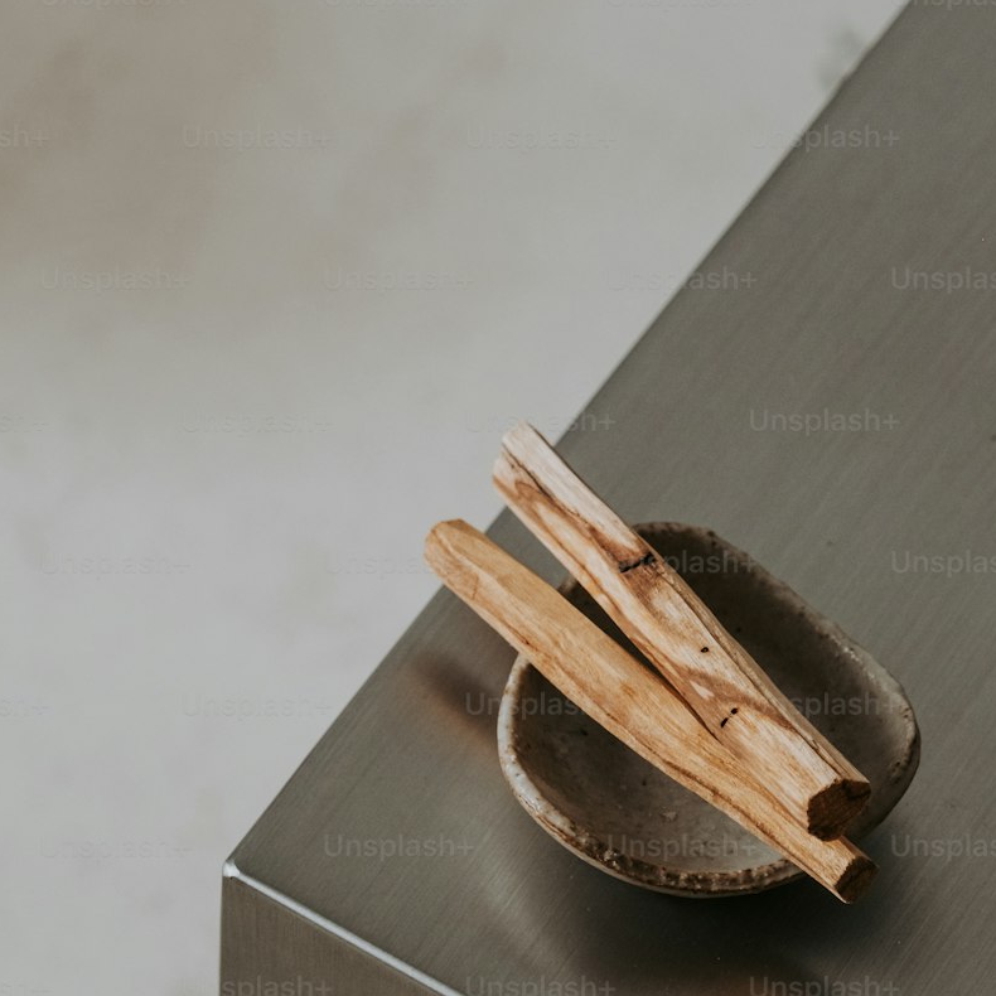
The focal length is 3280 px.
Q: What's your best estimate of how long the palo santo stick at 625,697 is, in m?
A: 0.10m
